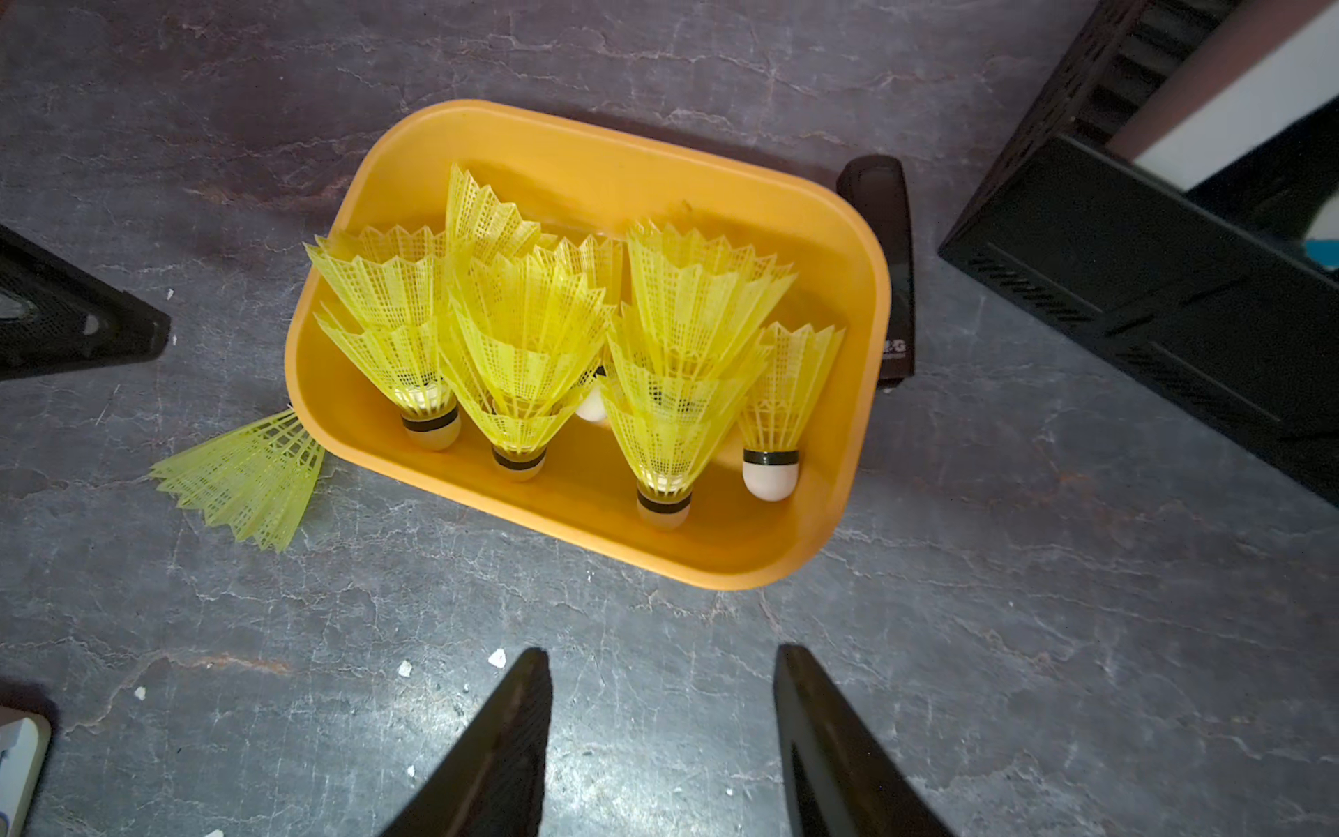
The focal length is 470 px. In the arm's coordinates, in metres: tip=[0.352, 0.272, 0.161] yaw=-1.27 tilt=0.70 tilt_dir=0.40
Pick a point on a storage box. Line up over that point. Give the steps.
Storage box: at (616, 173)
Where the gripper would land: (687, 587)
Offset right in the image ≈ -0.030 m
Offset up in the image ≈ 0.182 m
Image right, in the arm's axes = (cos(yaw), sin(yaw)) = (cos(-1.27), sin(-1.27)) = (0.296, -0.955)
Image up, in the arm's axes = (-sin(yaw), cos(yaw)) = (0.955, 0.296)
Move = offset right · image right + offset up · image up = -0.030 · (0.296, -0.955) + 0.182 · (0.955, 0.296) = (0.165, 0.083) m
Goal = tip + move = (0.352, 0.272) + (0.165, 0.083) = (0.517, 0.355) m
Length of the move = √(0.165² + 0.083²) = 0.185 m
Lined up already (within 0.02 m)? 0.185 ≥ 0.02, so no
